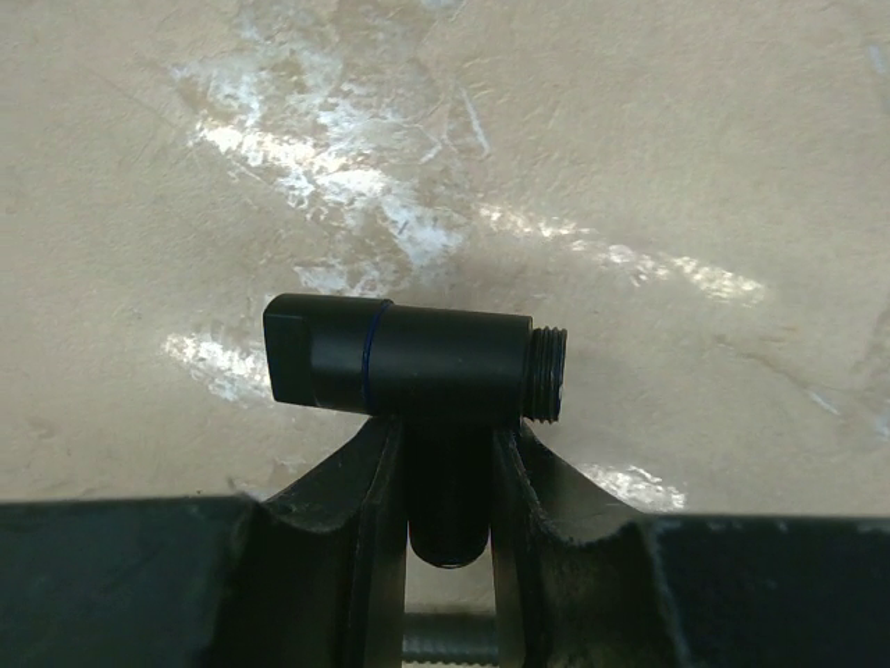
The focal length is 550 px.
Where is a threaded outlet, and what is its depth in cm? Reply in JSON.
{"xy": [545, 365], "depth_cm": 11.7}
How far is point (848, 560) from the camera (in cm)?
3.2
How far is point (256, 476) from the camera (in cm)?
18.1
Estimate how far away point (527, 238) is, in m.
0.165
